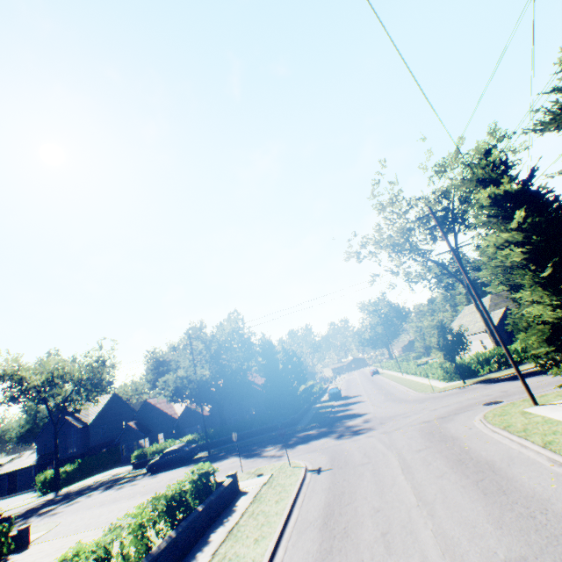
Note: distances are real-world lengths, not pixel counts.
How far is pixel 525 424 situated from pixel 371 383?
137 ft

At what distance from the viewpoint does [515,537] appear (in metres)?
6.06

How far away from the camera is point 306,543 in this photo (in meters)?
8.17

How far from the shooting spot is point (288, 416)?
96.9 ft

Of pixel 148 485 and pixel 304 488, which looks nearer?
pixel 304 488

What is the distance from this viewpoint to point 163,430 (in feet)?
138

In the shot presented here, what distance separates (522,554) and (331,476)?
8.20 metres

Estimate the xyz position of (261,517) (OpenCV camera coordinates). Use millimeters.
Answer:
(-730, 8744, 10383)

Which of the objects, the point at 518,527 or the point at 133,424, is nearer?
the point at 518,527

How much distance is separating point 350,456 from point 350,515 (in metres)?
6.04

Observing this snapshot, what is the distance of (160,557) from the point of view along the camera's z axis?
28.0ft

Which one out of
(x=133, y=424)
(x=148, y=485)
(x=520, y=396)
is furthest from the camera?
(x=133, y=424)

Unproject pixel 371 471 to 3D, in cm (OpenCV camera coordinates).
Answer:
(378, 802, 1180)

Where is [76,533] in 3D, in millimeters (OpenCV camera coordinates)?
(-11114, 13743, 15297)

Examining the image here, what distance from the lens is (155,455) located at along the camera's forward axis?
3181 cm

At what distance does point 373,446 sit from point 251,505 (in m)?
6.96

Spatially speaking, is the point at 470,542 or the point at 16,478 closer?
the point at 470,542

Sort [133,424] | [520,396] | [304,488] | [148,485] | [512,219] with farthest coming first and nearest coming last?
[133,424] > [148,485] > [520,396] > [512,219] > [304,488]

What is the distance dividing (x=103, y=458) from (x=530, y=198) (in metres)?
56.1

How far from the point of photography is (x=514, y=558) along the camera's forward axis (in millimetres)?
5574

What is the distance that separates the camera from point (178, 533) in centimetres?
950

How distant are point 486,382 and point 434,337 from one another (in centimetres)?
489

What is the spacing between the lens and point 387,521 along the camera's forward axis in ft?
26.3
